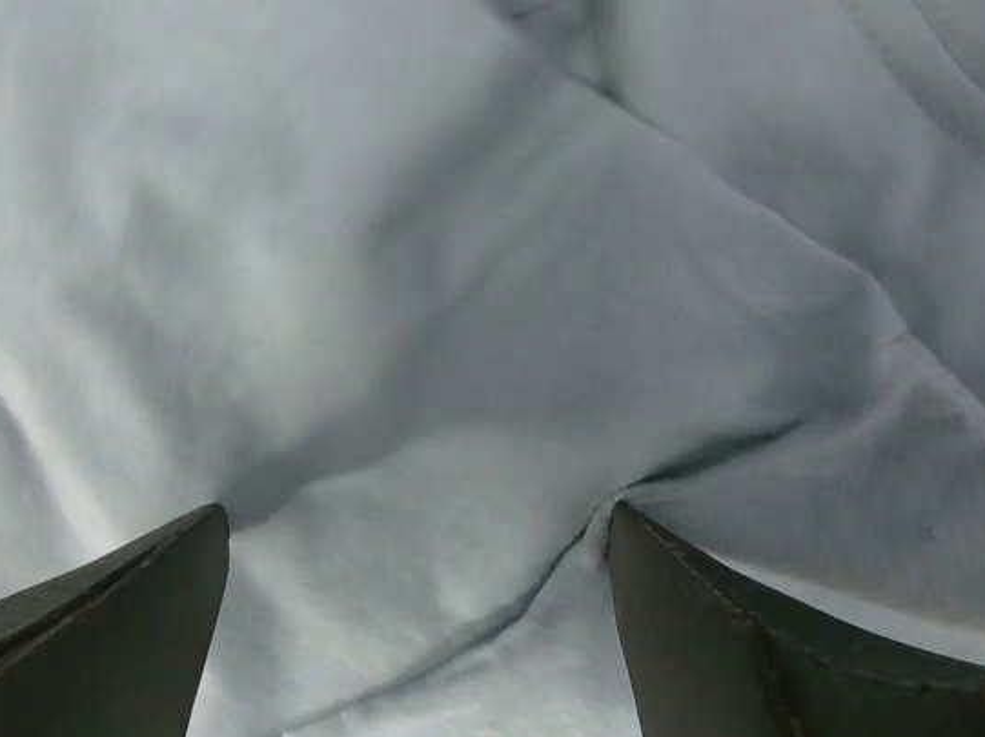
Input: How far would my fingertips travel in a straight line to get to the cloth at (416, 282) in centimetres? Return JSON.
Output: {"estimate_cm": 4.9}
